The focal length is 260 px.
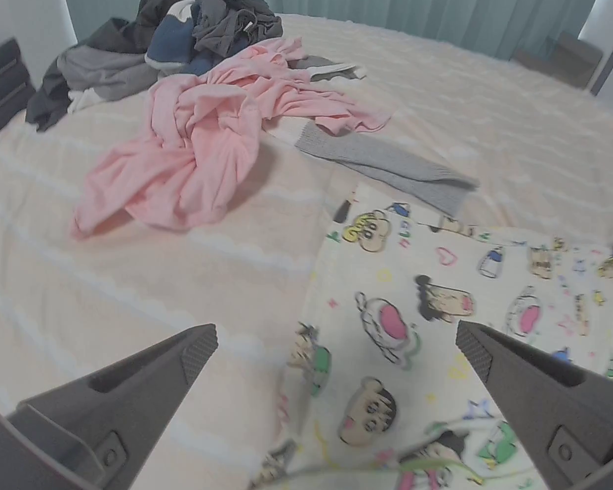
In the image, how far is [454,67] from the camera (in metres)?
0.553

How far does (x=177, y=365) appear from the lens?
7.6 cm

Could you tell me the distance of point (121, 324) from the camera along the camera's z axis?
7.58 inches

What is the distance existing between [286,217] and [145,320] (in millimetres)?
157

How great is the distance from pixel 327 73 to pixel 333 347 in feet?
1.520

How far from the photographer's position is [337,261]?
0.739 feet

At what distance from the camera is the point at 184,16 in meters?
0.294

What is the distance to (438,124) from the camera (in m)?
0.356

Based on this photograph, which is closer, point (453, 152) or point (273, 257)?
point (273, 257)

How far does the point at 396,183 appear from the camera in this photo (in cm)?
28.0

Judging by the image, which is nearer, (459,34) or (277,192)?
(277,192)

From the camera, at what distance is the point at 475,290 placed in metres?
0.212

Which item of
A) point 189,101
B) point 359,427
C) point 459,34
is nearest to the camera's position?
point 359,427

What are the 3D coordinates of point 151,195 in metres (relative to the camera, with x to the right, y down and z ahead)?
(-0.152, -0.043, 0.228)

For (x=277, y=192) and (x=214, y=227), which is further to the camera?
(x=277, y=192)

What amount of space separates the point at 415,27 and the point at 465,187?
1.192 m

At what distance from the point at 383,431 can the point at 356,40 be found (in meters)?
0.867

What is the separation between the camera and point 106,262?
0.716 ft

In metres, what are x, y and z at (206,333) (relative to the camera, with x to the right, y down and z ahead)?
(-0.039, 0.035, 0.097)

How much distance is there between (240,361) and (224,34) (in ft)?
1.512

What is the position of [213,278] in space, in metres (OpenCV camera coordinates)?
(-0.081, 0.030, 0.220)

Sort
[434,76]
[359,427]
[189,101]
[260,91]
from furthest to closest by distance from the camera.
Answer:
[434,76] → [260,91] → [189,101] → [359,427]
